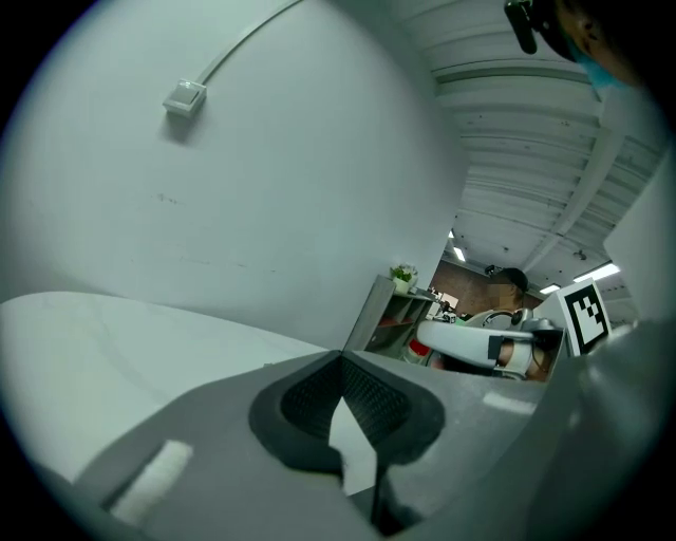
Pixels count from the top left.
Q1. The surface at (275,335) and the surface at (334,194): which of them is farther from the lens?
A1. The surface at (334,194)

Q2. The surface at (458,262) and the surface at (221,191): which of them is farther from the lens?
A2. The surface at (458,262)

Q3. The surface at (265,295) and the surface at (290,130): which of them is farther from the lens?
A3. The surface at (265,295)

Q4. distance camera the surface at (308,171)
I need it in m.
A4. 0.466 m

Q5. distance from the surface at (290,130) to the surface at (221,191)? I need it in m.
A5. 0.275 m

